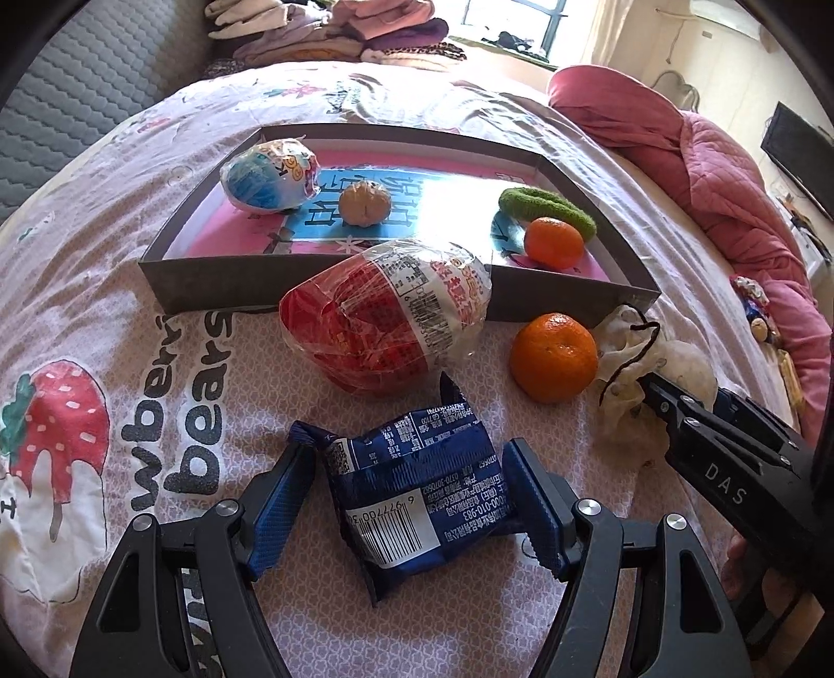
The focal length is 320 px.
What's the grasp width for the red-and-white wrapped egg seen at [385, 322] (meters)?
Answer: 0.05 meters
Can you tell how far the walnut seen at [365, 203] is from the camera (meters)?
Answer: 0.17 meters
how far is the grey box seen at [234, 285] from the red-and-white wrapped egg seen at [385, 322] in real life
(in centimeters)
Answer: 8 centimeters
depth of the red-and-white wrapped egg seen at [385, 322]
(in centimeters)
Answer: 10 centimeters
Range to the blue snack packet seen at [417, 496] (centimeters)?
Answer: 9 centimeters
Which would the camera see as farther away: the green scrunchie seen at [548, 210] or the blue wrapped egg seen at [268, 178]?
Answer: the green scrunchie
